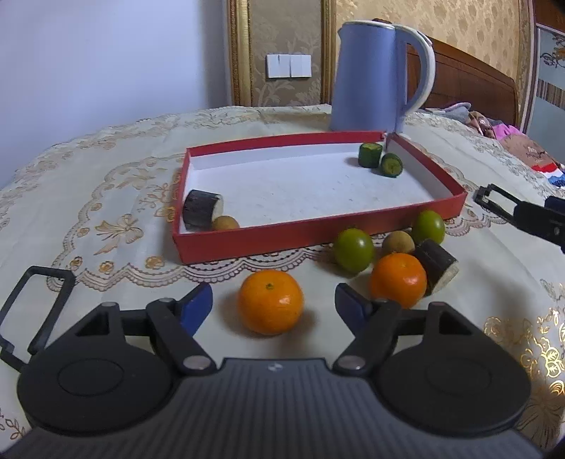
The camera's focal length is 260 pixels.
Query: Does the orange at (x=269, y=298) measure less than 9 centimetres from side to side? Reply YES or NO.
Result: YES
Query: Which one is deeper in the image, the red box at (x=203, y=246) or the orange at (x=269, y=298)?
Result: red box
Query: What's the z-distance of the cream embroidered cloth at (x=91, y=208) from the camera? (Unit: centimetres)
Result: 29.0
